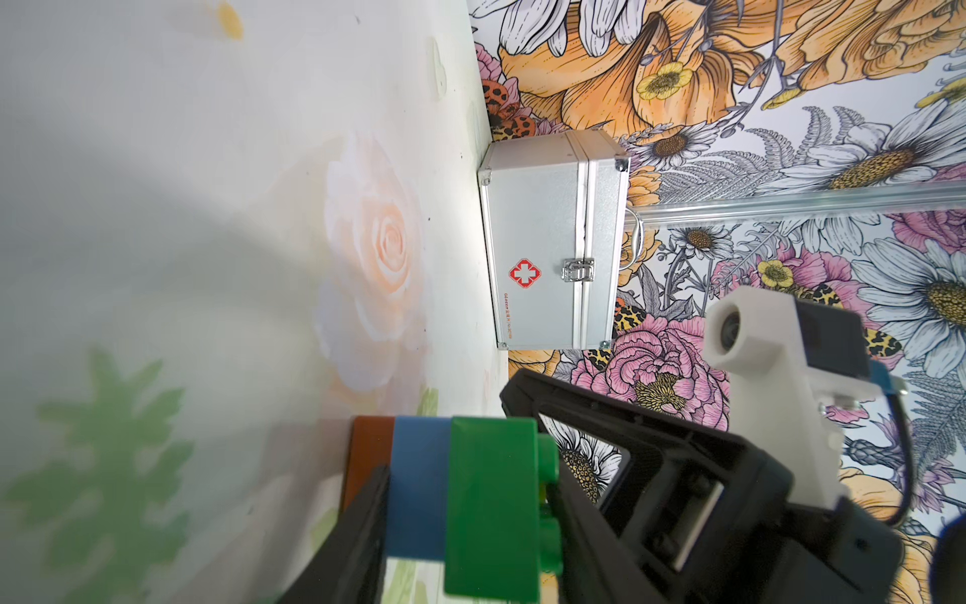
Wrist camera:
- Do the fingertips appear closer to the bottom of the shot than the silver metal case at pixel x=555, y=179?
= yes
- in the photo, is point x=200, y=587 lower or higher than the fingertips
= lower
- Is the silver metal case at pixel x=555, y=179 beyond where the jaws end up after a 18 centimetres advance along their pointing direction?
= yes
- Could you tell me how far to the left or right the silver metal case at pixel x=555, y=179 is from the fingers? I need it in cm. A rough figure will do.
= 9 right
